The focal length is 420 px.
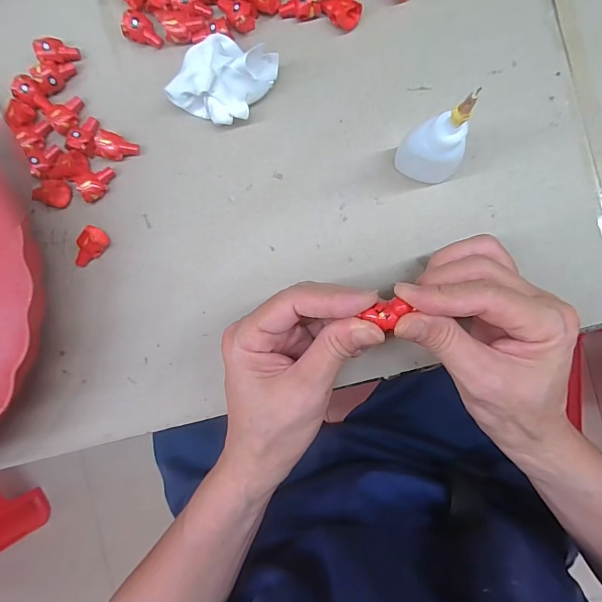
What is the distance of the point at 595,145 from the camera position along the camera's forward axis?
0.260m

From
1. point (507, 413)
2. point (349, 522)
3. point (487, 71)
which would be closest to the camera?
point (507, 413)

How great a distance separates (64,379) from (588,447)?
1.054ft

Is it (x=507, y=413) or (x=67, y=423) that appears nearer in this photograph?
(x=507, y=413)

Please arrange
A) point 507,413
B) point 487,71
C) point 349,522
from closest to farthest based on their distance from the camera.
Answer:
point 507,413 → point 487,71 → point 349,522

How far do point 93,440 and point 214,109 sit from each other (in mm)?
227

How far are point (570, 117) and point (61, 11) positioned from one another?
34.1 cm

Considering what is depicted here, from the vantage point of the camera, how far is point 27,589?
1386mm

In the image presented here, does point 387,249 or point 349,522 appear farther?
point 349,522

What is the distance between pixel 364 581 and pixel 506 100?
11.94 inches

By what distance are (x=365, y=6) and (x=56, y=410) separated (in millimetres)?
331

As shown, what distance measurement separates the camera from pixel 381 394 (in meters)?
0.452

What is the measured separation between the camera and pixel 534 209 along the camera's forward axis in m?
0.262

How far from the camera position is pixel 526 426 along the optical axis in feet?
0.681

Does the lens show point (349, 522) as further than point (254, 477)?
Yes

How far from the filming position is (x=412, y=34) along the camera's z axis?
266 mm

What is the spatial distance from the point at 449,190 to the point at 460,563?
23.1 cm

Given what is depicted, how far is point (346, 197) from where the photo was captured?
10.56 inches

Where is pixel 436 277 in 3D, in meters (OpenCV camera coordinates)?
(0.069, -0.012, 0.212)

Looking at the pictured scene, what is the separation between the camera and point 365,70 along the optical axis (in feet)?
0.881

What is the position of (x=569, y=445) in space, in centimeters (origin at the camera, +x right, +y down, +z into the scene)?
(14.2, 7.7, 22.1)

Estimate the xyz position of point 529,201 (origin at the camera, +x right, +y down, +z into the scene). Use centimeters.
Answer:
(14.3, -6.2, 26.2)

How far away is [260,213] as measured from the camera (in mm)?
272
